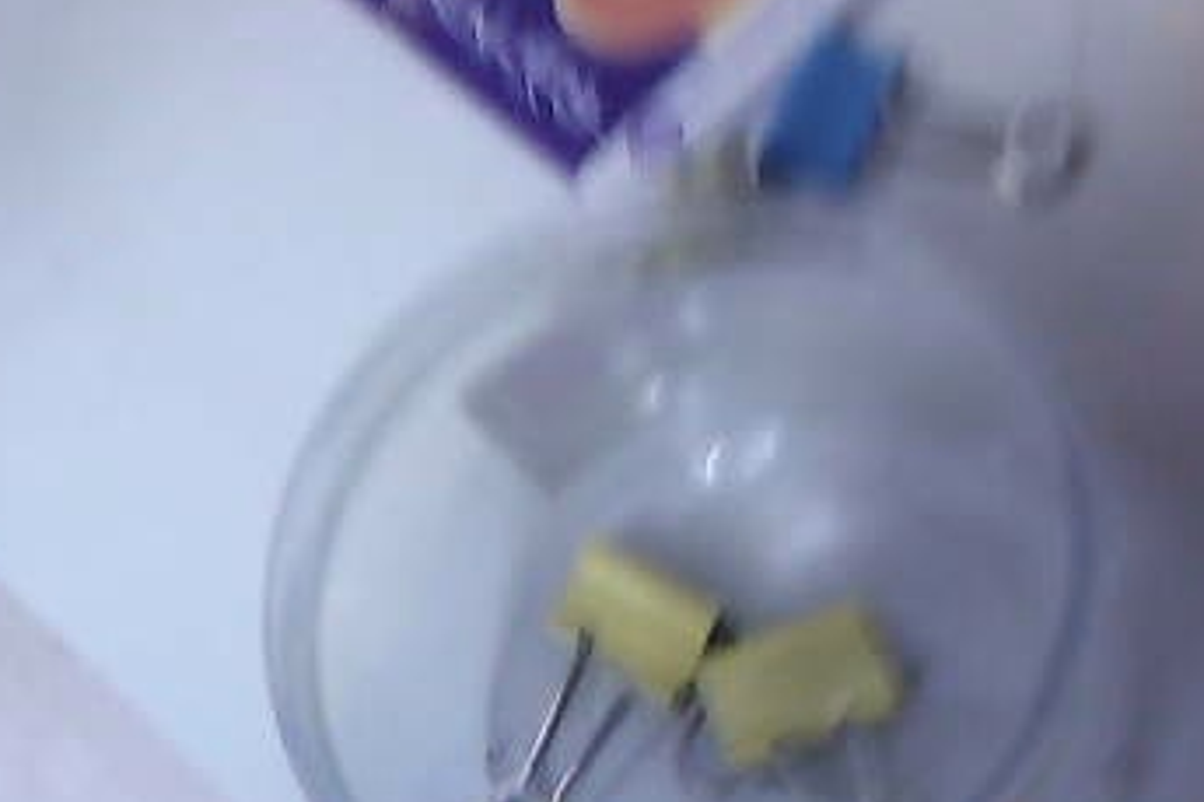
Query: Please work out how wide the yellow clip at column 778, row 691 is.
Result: I'd estimate 17mm.
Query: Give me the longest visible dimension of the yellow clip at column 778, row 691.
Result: Around 27mm, longest side.
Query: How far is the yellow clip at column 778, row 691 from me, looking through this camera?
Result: 226mm from the camera.
